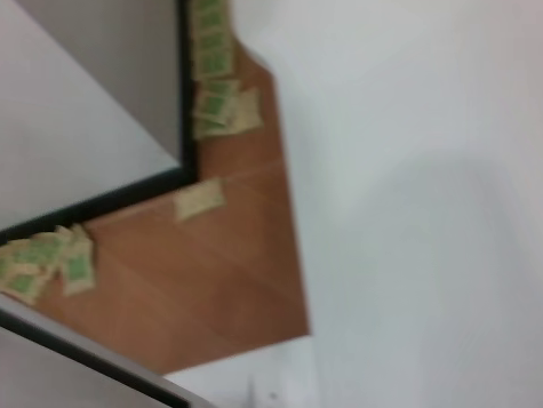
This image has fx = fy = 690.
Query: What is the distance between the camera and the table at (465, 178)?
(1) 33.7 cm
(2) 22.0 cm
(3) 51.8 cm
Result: (1)
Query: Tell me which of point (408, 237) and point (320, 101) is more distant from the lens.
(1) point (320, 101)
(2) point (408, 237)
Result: (1)
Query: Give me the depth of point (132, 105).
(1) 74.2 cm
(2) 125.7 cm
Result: (2)
